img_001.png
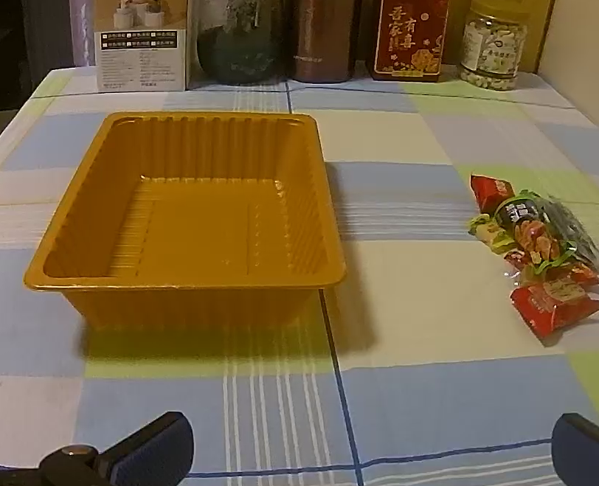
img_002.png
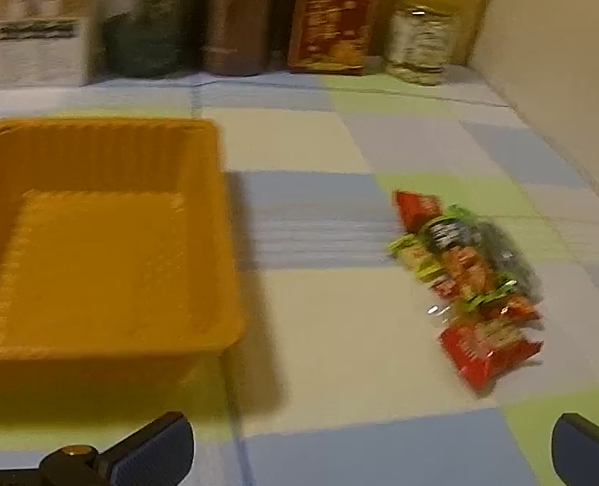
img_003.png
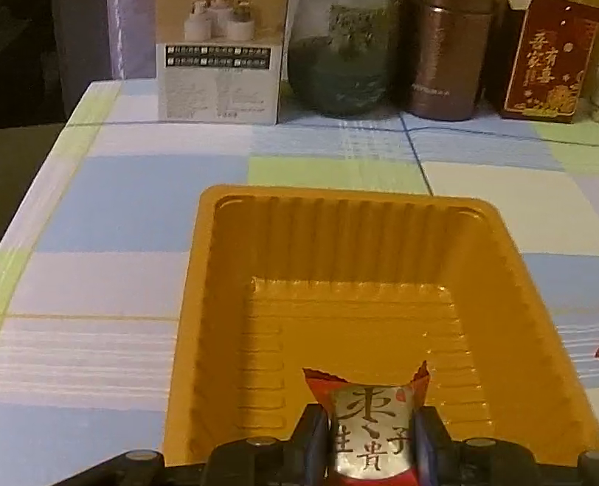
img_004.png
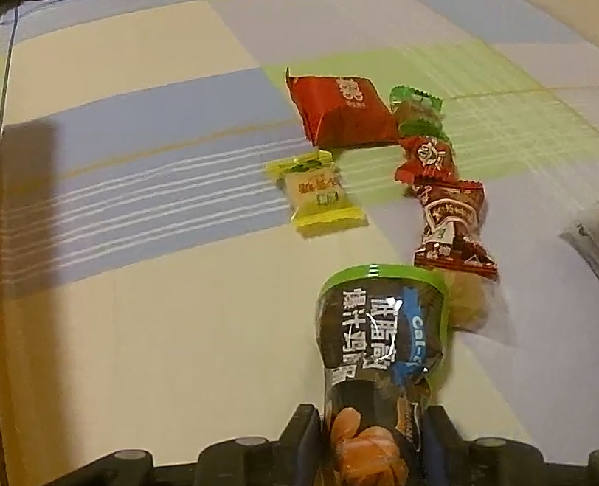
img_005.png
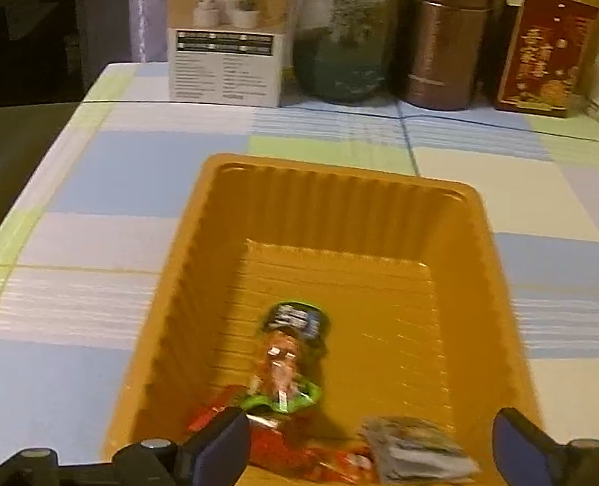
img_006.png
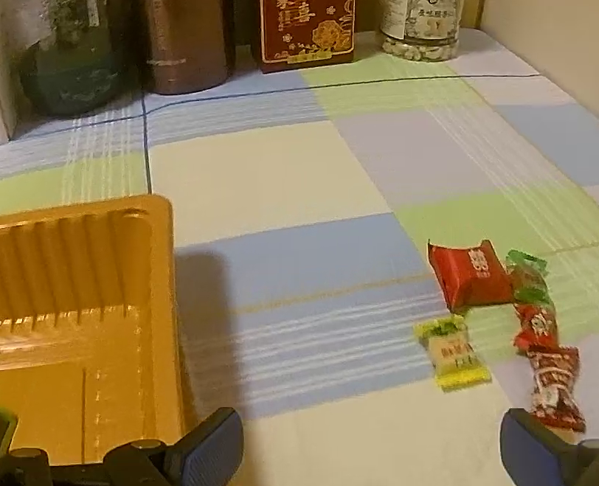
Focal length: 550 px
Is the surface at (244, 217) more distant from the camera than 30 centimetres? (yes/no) Yes
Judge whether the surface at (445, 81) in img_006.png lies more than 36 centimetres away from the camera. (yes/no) Yes
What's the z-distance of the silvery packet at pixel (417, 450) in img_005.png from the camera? Depth: 23.8 centimetres.
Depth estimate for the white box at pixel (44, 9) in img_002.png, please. I'd say 57.5 centimetres.
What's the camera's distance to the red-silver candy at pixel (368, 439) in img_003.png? It's 13.4 centimetres away.
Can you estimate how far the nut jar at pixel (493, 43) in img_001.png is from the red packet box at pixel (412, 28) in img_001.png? My estimate is 13.3 centimetres.
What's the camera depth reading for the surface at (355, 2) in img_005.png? 57.6 centimetres from the camera.
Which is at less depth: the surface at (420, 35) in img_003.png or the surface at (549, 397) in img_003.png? the surface at (549, 397) in img_003.png
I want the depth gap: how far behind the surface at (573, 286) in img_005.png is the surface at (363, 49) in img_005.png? Roughly 18.6 centimetres.
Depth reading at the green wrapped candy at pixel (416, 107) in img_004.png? Depth: 27.7 centimetres.
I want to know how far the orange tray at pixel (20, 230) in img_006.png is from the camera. Close to 30.4 centimetres.
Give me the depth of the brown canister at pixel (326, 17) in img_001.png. 74.0 centimetres.
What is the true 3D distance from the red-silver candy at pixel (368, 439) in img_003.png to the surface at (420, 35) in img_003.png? I get 54.6 centimetres.
